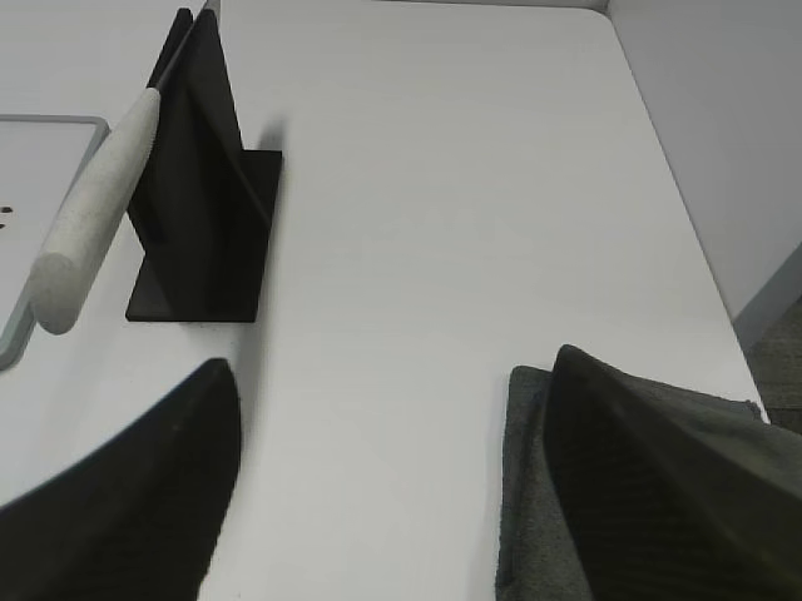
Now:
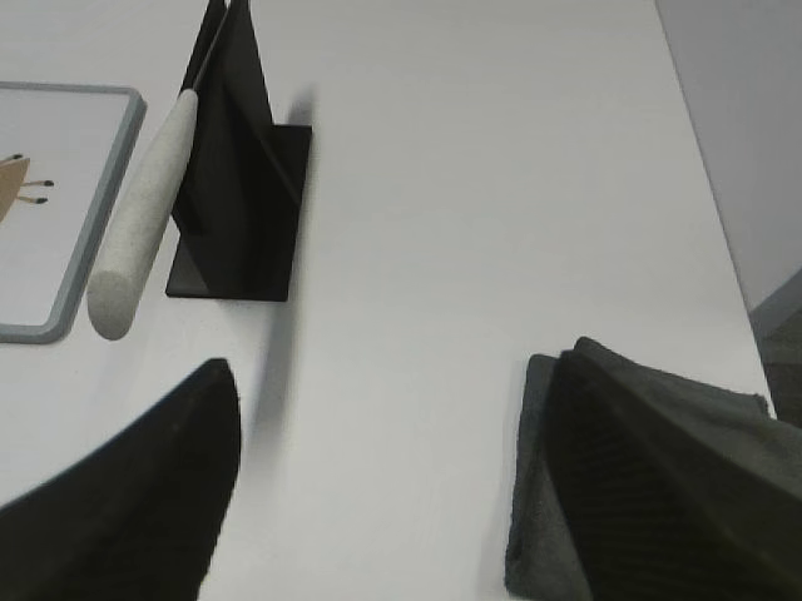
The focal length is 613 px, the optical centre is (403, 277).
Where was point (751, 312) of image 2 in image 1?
[734, 320]
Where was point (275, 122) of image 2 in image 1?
[244, 148]
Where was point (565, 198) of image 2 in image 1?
[540, 215]
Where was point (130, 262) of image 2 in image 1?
[79, 245]
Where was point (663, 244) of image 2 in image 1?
[641, 257]
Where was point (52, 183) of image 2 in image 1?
[10, 210]
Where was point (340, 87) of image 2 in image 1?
[311, 115]
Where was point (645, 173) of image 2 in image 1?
[618, 191]
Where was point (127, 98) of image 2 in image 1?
[93, 127]
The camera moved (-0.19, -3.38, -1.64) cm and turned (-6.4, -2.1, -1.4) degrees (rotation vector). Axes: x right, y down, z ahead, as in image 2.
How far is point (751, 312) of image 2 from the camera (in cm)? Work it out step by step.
Match in image 1: (734, 320)
Lens distortion: small
With the camera's turn undone = (734, 320) rotated by (6.4, 2.1, 1.4) degrees = (762, 260)
Parallax in y = 260 − 312 = -52 px
Pixels from centre = 260 − 277 = -17 px
Depth = (focal length × move down − pixels from centre × move ahead) / parallax = (613 × (-3.38) − (-17) × (-1.64)) / (-52) = (-2071.94 − 27.88) / (-52) = -2099.82 / (-52) = 40.4 cm
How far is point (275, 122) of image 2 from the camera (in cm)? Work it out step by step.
Match in image 1: (244, 148)
Lens distortion: small
With the camera's turn undone = (244, 148) rotated by (6.4, 2.1, 1.4) degrees = (267, 72)
Parallax in y = 72 − 122 = -50 px
Pixels from centre = 72 − 277 = -205 px
Depth = (focal length × move down − pixels from centre × move ahead) / parallax = (613 × (-3.38) − (-205) × (-1.64)) / (-50) = (-2071.94 − 336.2) / (-50) = -2408.14 / (-50) = 48.2 cm
